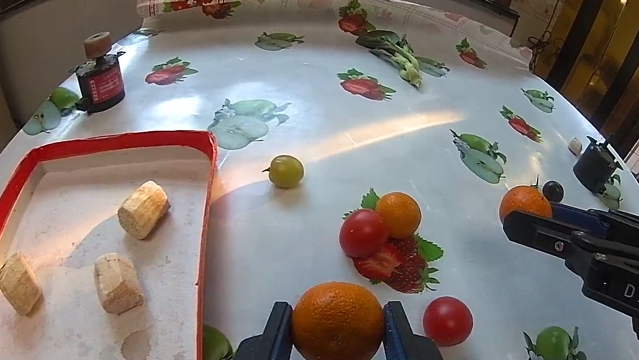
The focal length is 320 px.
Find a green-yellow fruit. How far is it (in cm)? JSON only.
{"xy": [286, 171], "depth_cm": 24.3}
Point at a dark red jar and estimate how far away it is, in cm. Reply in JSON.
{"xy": [100, 83], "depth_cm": 26.5}
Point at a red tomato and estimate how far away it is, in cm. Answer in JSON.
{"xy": [364, 233], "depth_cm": 21.0}
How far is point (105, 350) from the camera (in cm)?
14.6
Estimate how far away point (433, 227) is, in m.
0.258
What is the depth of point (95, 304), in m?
0.162
